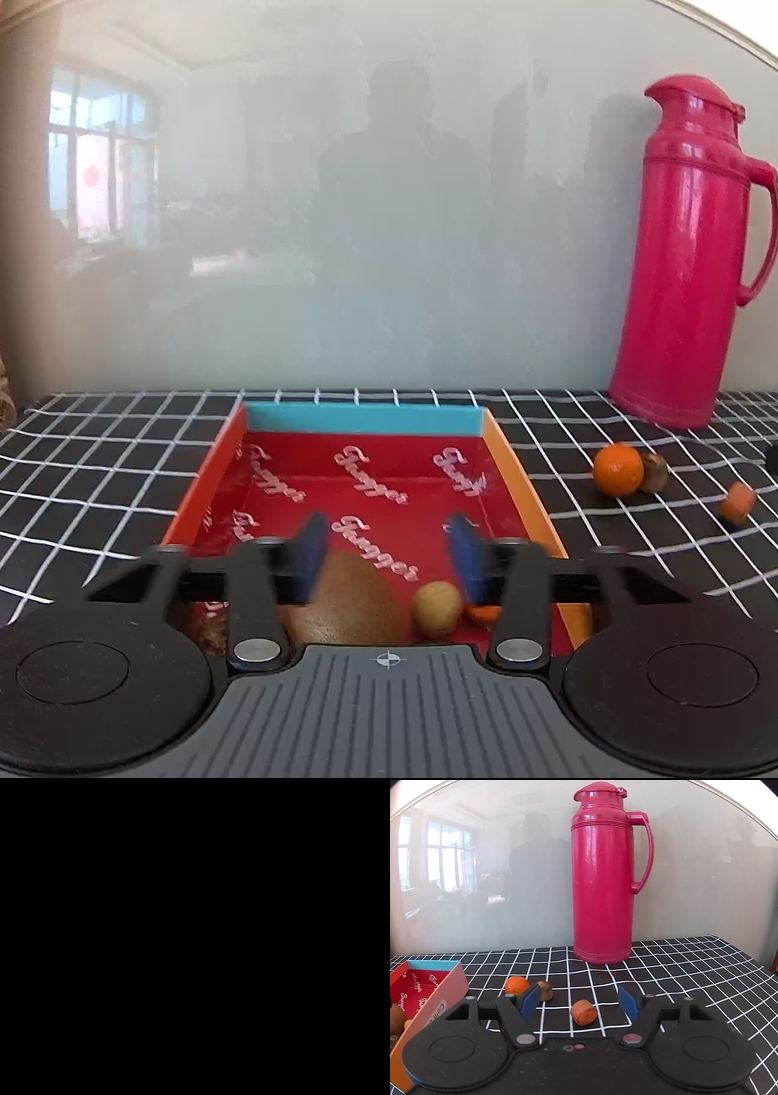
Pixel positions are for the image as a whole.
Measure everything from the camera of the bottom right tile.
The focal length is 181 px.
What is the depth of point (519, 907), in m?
0.437
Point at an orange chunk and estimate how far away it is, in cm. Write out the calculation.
Location: (584, 1011)
Endpoints: (573, 1020), (593, 1005)
Size in the image = √((593 - 573)² + (1020 - 1005)²) = 25 px
Physical size ≈ 3.1 cm
Distance from the camera = focal length × physical size / size in the image = 181 × 3.1 / 25 = 22.4 cm
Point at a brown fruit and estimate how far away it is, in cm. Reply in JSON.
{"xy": [545, 990], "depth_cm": 25.9}
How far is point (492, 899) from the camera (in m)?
0.422
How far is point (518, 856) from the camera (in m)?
0.390
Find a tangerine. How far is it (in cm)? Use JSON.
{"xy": [516, 985], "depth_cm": 24.5}
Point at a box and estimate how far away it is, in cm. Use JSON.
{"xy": [450, 986], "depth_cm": 21.9}
